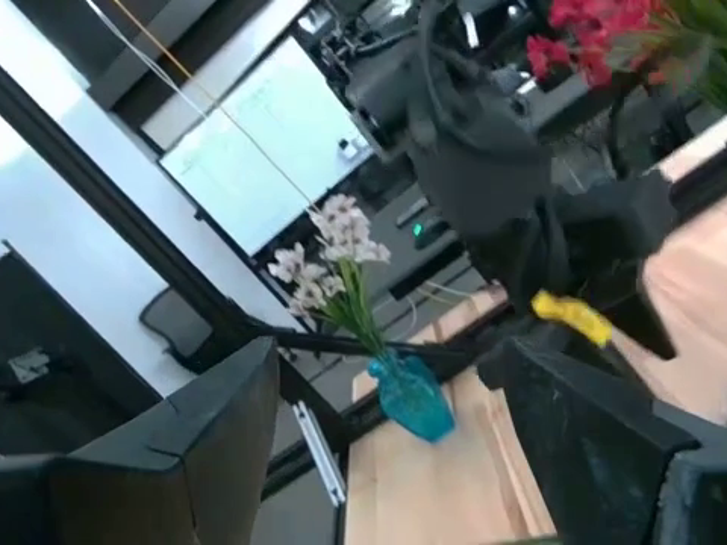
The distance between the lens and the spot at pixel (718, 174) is 0.66 m.
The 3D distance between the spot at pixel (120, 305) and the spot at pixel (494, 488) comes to 3.35 m.
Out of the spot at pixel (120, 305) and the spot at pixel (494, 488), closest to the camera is the spot at pixel (494, 488).
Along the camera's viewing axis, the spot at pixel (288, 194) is 3.34 m out.
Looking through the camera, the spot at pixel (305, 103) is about 3.19 m away.
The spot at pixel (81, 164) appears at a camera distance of 0.62 m.
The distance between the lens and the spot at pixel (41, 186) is 2.98 m.
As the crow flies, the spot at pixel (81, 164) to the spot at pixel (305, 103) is 2.75 m.
